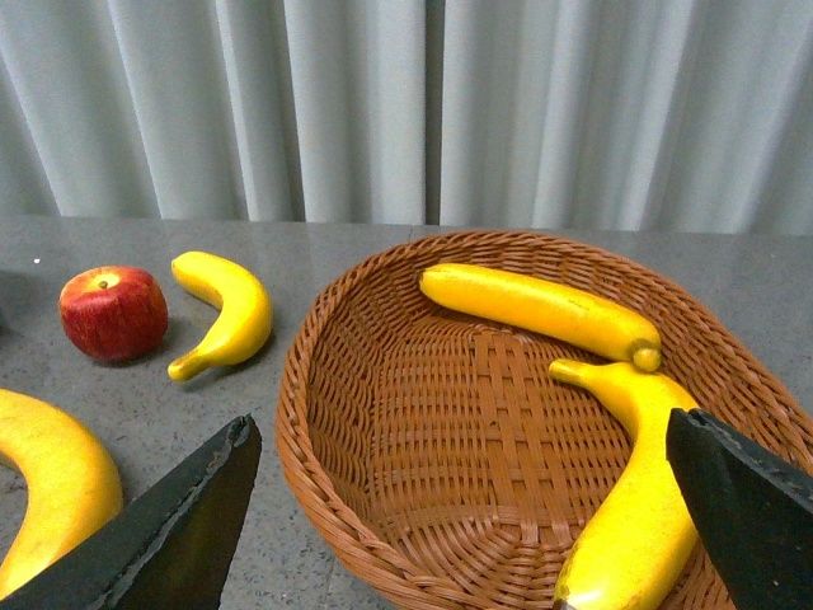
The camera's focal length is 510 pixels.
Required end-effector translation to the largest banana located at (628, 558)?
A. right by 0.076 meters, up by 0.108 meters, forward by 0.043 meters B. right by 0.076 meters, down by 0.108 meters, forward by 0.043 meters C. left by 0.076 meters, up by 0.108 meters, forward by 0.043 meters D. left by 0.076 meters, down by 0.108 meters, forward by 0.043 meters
B
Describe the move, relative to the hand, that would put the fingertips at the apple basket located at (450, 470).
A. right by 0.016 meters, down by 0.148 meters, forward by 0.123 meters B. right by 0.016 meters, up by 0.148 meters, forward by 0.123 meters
A
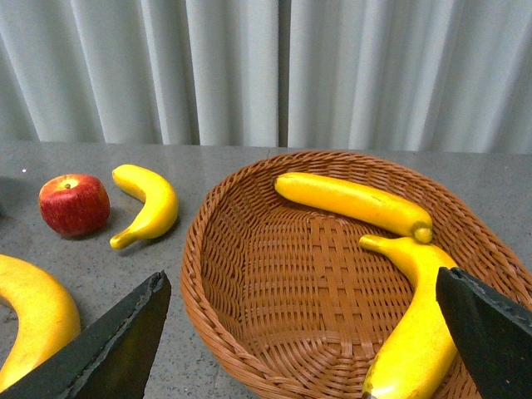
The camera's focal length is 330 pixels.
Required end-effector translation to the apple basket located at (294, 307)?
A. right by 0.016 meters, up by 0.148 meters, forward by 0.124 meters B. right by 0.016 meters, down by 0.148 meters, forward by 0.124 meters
B
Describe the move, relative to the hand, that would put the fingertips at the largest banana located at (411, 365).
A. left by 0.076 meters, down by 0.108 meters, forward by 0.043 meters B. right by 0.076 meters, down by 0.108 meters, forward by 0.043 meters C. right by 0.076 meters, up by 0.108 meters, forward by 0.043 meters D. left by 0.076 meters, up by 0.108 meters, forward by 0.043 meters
B
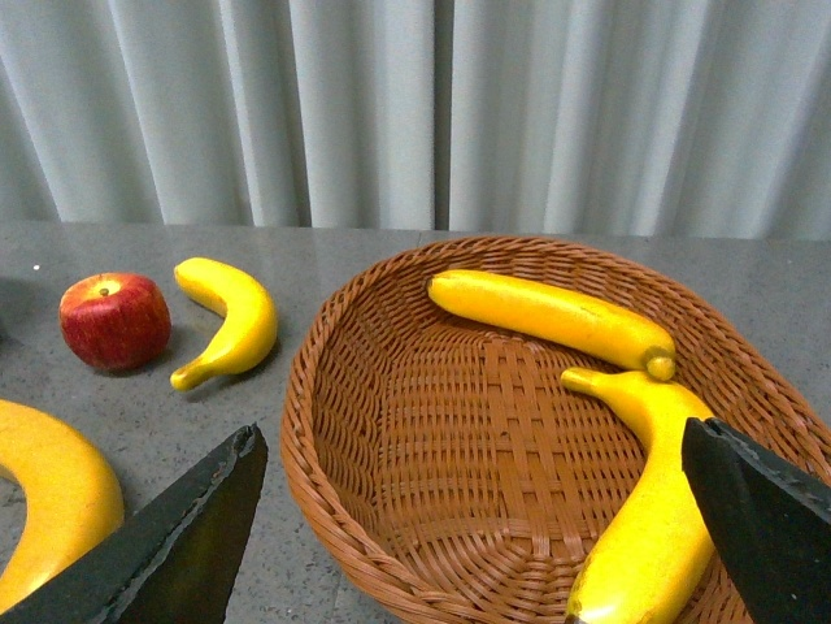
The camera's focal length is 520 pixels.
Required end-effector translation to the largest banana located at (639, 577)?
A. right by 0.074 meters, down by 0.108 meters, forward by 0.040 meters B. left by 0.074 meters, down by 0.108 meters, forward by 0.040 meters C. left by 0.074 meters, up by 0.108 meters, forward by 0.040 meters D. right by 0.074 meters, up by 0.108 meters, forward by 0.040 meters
A
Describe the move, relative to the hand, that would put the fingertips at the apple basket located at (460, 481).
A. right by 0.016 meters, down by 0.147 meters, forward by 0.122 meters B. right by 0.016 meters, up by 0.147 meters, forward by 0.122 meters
A
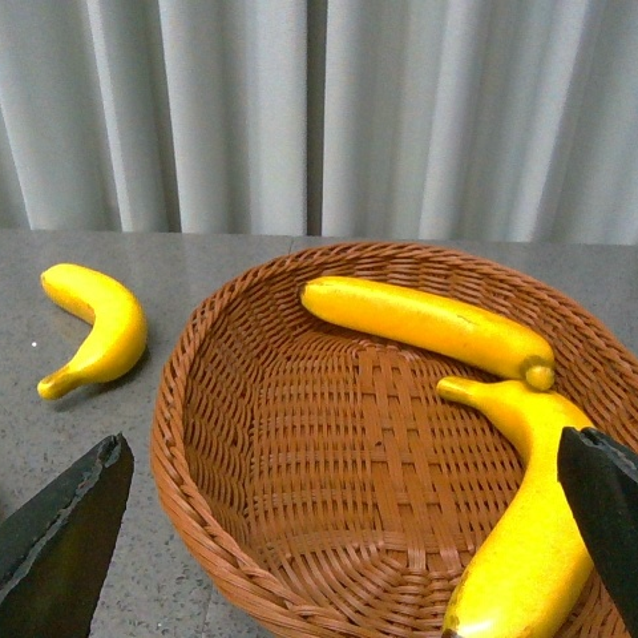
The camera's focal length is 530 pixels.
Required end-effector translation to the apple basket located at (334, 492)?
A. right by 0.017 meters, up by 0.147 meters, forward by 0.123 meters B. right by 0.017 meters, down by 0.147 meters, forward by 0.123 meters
B
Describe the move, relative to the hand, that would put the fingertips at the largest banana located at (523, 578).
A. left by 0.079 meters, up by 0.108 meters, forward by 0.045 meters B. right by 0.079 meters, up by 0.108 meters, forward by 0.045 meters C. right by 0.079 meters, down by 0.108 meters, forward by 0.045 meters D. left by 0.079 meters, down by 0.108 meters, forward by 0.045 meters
C
